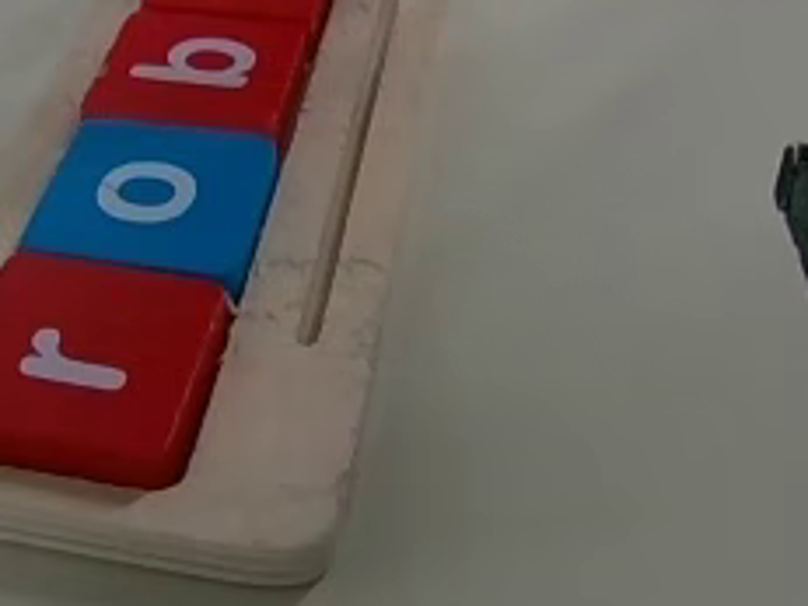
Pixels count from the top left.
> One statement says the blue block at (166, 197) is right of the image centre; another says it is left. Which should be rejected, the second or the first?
The first
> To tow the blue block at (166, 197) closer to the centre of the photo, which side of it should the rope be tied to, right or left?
Right
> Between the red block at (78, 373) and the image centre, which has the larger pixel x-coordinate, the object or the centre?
The centre
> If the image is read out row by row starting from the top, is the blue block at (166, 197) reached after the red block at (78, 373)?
No
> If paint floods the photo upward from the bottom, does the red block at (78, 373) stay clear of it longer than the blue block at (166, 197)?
No
